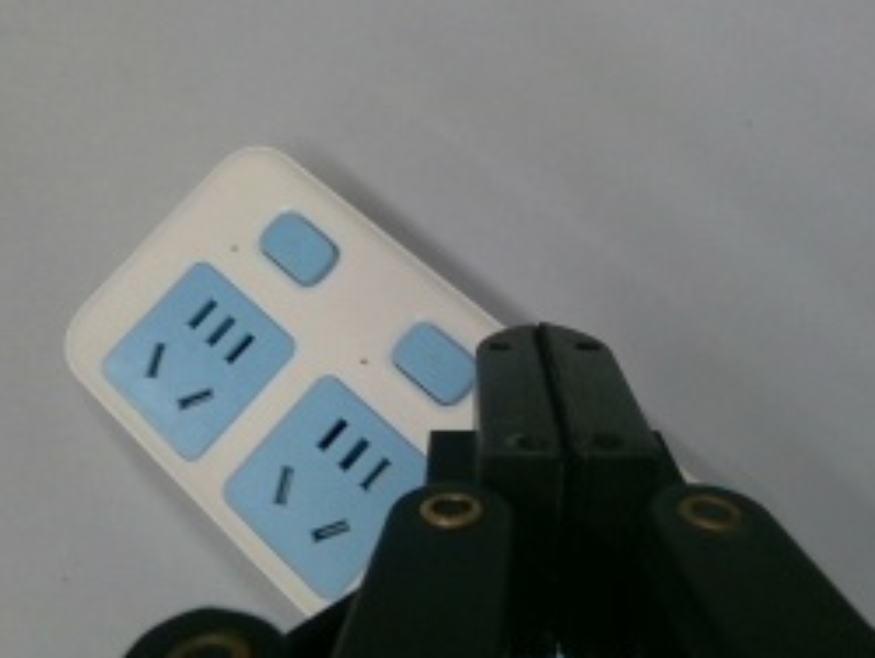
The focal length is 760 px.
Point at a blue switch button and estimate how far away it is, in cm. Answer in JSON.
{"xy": [302, 250], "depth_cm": 17.1}
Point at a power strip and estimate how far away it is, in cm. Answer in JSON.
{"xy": [271, 341], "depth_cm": 16.7}
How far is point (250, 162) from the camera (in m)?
0.181
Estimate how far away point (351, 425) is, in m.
0.159
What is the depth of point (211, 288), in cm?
17.3
